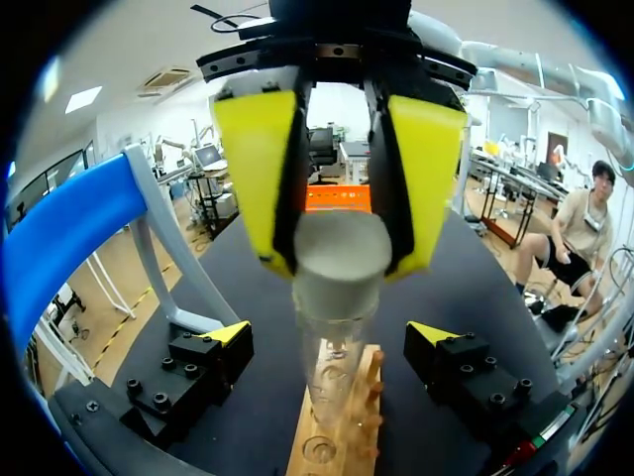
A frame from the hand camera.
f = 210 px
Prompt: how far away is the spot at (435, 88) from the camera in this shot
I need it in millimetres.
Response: 69

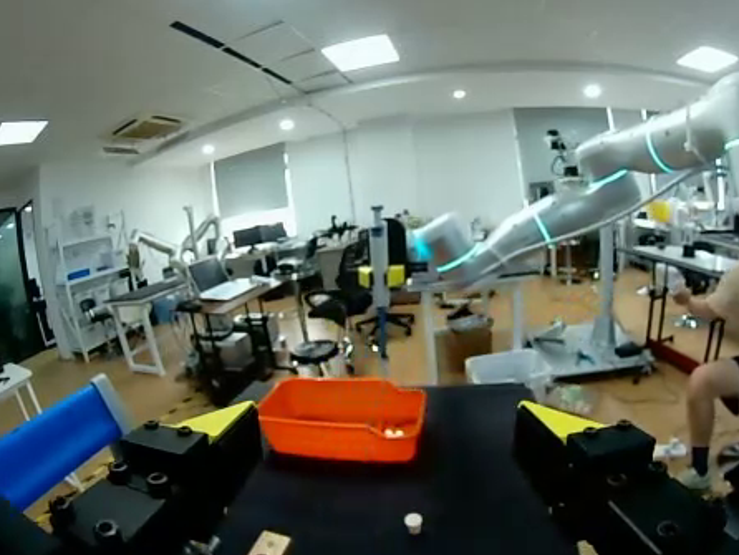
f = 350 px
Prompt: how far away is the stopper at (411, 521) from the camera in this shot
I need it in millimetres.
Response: 371

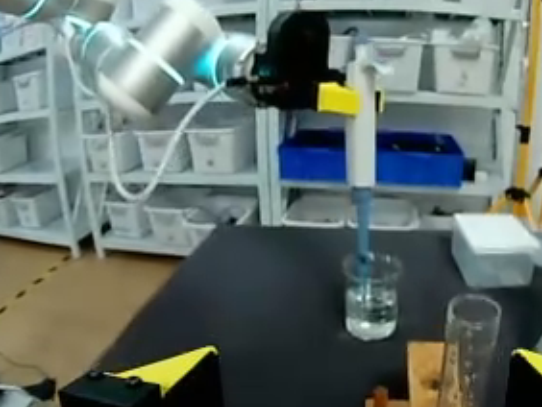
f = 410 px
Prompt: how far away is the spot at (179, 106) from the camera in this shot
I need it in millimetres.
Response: 2521

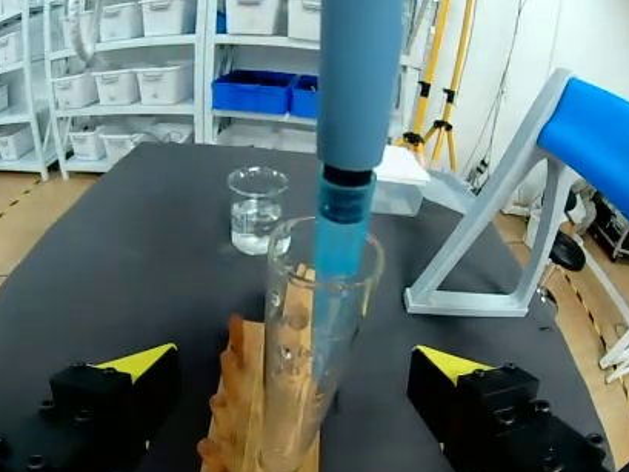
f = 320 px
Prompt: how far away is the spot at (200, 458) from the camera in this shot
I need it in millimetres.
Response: 180

